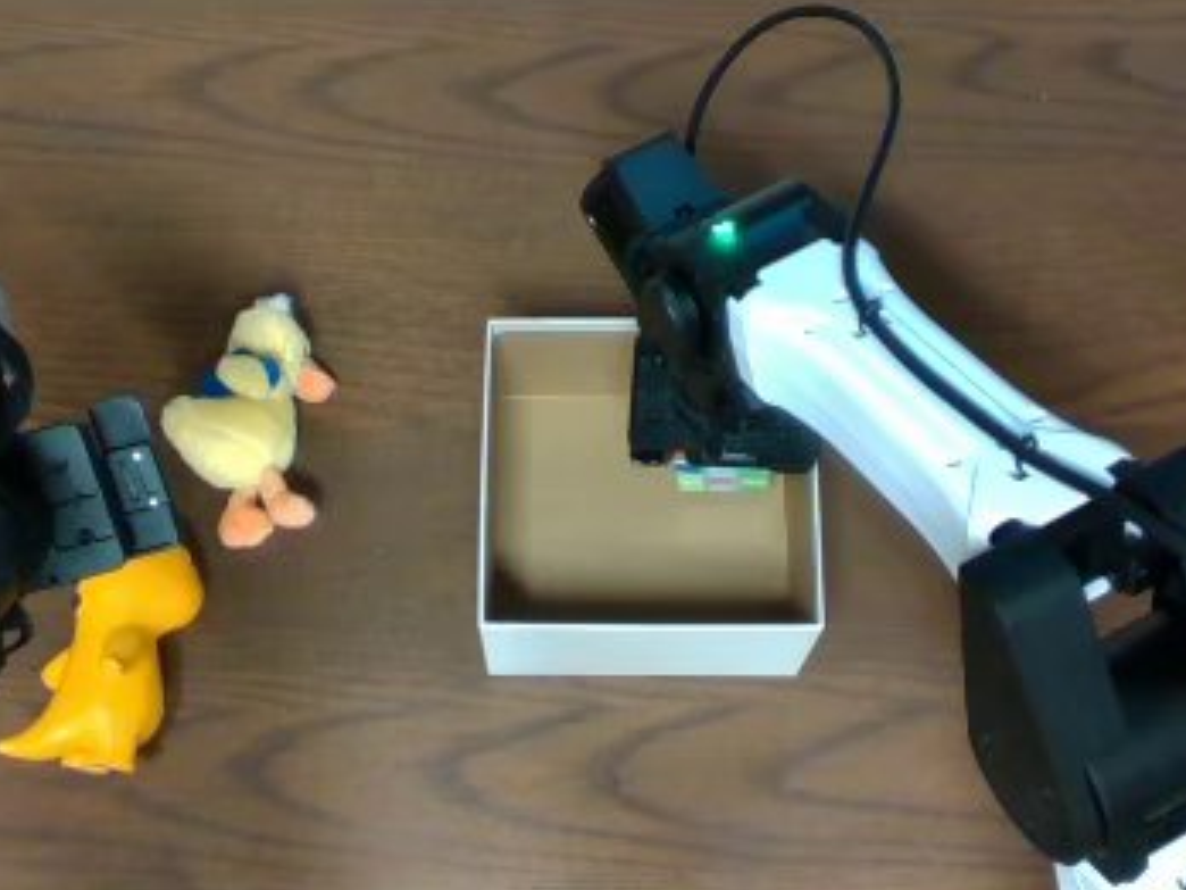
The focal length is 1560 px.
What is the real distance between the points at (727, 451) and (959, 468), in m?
0.288
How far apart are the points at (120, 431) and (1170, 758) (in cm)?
42.5
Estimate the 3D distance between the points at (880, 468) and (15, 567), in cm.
32.7
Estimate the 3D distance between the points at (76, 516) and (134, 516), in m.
0.029
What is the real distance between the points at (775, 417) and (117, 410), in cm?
34.8
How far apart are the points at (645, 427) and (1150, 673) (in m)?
0.351
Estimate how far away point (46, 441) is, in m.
0.626
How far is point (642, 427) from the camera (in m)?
0.830
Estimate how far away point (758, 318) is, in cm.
62.3
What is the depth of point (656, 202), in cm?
72.6
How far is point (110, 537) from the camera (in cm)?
63.9
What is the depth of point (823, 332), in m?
0.603
